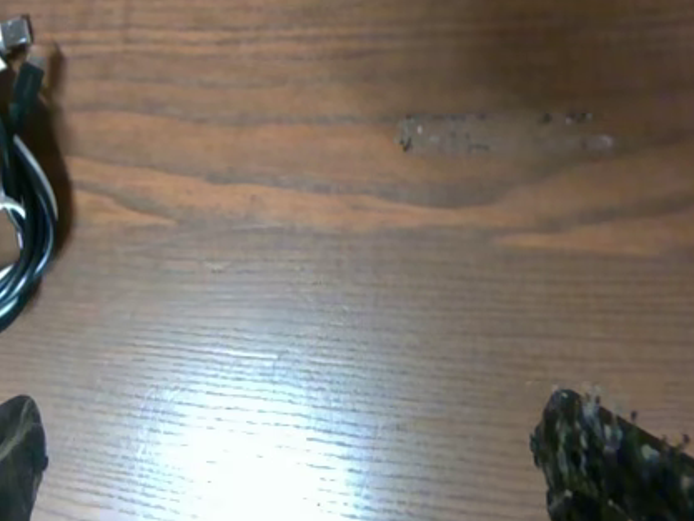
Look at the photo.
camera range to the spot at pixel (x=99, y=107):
9.5 inches.
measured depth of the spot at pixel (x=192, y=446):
9.8 inches.
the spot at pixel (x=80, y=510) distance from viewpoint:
10.1 inches.
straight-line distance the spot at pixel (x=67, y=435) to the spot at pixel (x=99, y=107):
6.4 inches.
